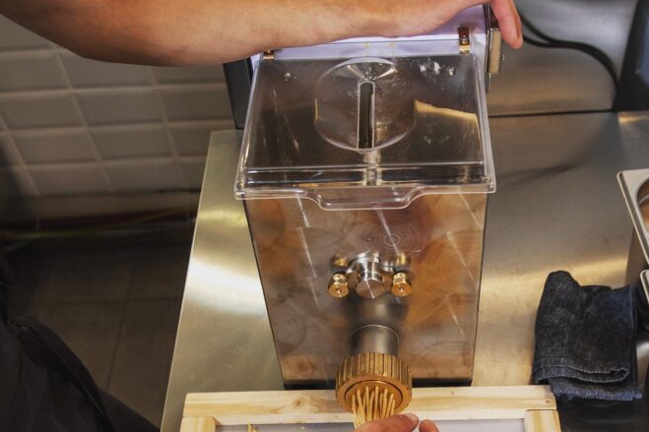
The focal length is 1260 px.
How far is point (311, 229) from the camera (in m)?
1.16
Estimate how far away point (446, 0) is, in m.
1.25
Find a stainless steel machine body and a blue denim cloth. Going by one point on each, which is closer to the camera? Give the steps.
Stainless steel machine body: at (369, 188), depth ≈ 112.2 cm
Blue denim cloth: at (586, 340), depth ≈ 132.8 cm
Compare the depths: 112.2 < 132.8
Answer: stainless steel machine body
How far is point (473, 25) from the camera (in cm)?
125.8
